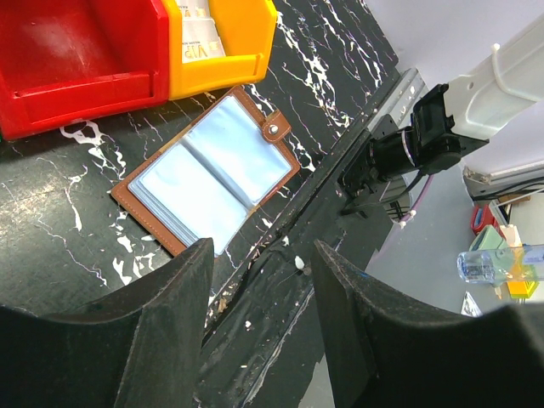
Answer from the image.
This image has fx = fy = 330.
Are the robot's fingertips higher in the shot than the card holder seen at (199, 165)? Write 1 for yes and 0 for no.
0
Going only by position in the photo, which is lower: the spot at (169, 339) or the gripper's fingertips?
the spot at (169, 339)
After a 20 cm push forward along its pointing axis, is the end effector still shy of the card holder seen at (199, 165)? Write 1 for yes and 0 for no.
0
